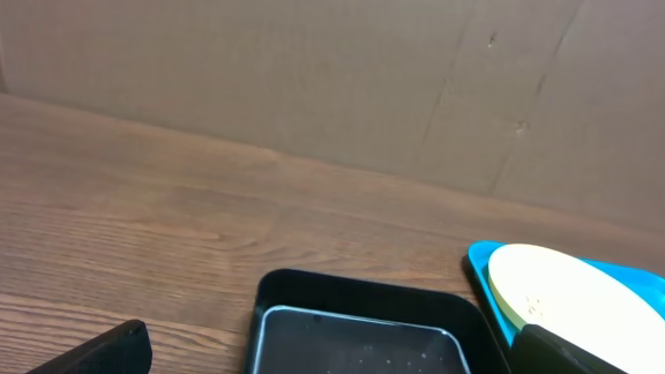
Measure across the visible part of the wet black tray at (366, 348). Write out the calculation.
Real span ≈ 19.1 cm
Edges: (249, 342), (495, 342)
Span in the image = 495 - 249 = 246 px
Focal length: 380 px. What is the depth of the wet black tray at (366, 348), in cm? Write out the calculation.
Distance from the camera = focal length * real span / span in the image = 380 * 19.1 / 246 = 29.5 cm
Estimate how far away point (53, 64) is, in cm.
54.5
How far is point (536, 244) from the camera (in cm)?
53.2
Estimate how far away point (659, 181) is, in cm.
63.7
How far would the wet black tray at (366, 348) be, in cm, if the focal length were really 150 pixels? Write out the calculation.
Distance from the camera = focal length * real span / span in the image = 150 * 19.1 / 246 = 11.6 cm
